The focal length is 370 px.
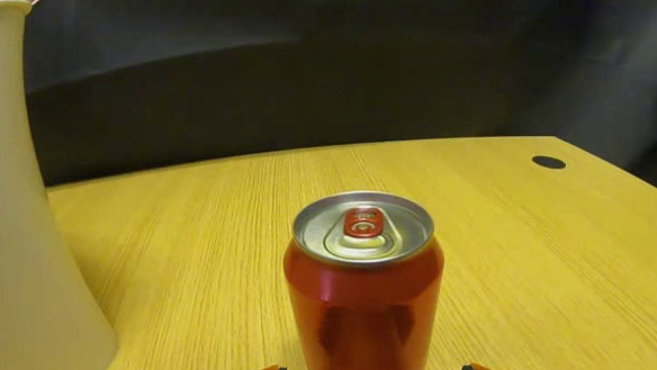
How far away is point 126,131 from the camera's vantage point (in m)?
0.452

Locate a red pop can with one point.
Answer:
[363,304]

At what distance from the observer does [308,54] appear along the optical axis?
44.9cm

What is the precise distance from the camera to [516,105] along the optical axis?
0.535m

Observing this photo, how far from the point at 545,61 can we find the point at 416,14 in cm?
25.0

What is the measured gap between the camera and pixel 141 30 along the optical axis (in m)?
0.386

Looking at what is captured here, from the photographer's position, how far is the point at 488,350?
17.2cm

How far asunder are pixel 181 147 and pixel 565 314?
0.504 meters

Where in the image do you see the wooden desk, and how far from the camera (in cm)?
(621, 290), 19.7 cm

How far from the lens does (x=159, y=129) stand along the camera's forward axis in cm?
46.4

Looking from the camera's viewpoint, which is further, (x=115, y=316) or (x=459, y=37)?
(x=459, y=37)

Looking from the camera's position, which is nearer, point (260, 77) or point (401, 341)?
point (401, 341)

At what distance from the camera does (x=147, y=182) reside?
46.1 cm

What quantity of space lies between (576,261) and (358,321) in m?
0.233

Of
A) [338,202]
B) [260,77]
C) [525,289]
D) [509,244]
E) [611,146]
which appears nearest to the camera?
[338,202]

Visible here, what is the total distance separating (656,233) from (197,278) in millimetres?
465

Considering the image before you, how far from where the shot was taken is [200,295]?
244 millimetres

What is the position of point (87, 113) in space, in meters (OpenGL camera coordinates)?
(-0.340, 0.126, -0.414)

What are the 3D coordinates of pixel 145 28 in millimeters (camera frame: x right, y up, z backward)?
(-243, 237, -386)
